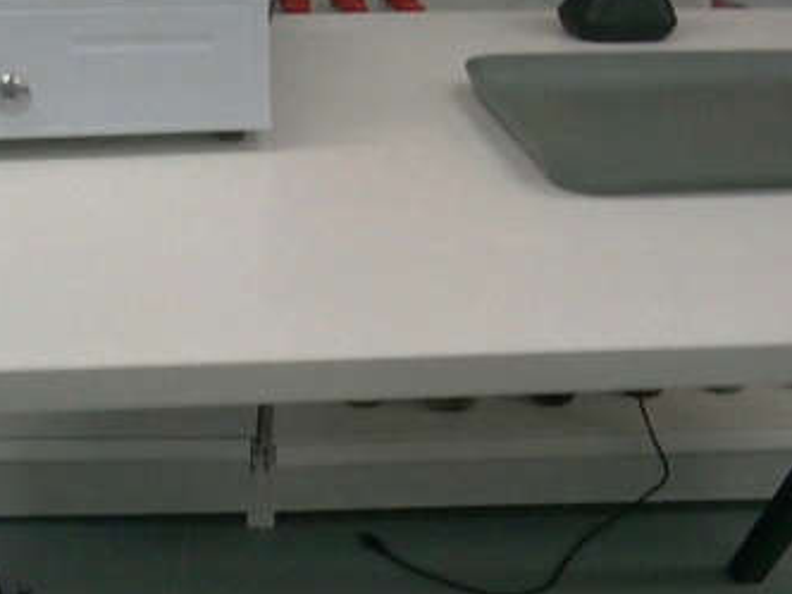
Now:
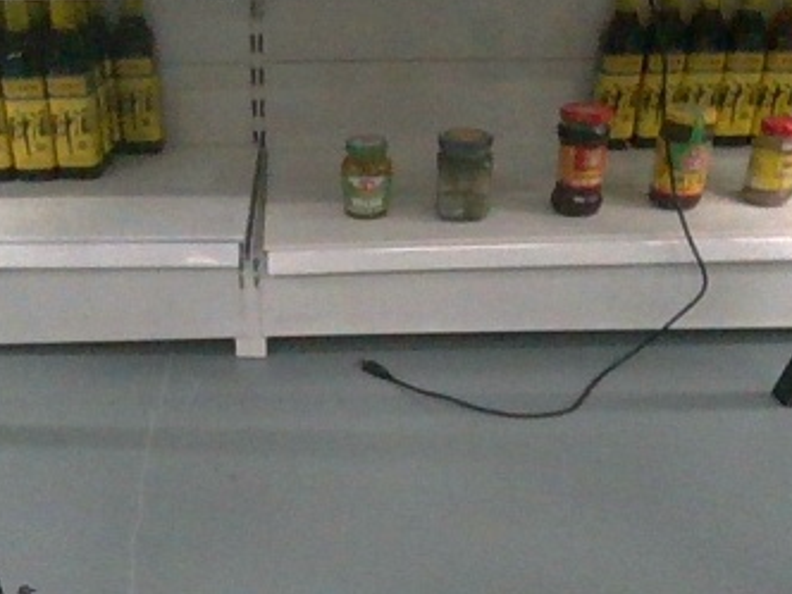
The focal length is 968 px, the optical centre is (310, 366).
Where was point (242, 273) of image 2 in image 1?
[253, 460]
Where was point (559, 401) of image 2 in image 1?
[535, 579]
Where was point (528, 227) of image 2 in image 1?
[508, 418]
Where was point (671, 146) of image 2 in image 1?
hidden
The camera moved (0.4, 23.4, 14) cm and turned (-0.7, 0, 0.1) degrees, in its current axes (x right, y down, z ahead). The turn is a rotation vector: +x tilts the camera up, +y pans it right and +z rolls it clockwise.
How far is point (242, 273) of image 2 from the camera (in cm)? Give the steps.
Same point in image 1: (253, 460)
Lens distortion: small
With the camera's turn undone = (253, 460) rotated by (0.7, 0, -0.1) degrees = (253, 448)
Parallax in y = 448 - 273 = 175 px
Pixels from centre = 448 - 366 = 82 px
Depth = (focal length * move down - pixels from centre * move ahead) / parallax = (968 * 23.4 - 82 * 14) / 175 = (22651.2 - 1148) / 175 = 21503.2 / 175 = 122.9 cm
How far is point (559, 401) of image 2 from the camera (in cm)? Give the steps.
Same point in image 1: (535, 579)
Lens distortion: small
With the camera's turn undone = (535, 579) rotated by (0.7, 0, -0.1) degrees = (535, 566)
Parallax in y = 566 - 401 = 165 px
Pixels from centre = 566 - 366 = 200 px
Depth = (focal length * move down - pixels from centre * move ahead) / parallax = (968 * 23.4 - 200 * 14) / 165 = (22651.2 - 2800) / 165 = 19851.2 / 165 = 120.3 cm
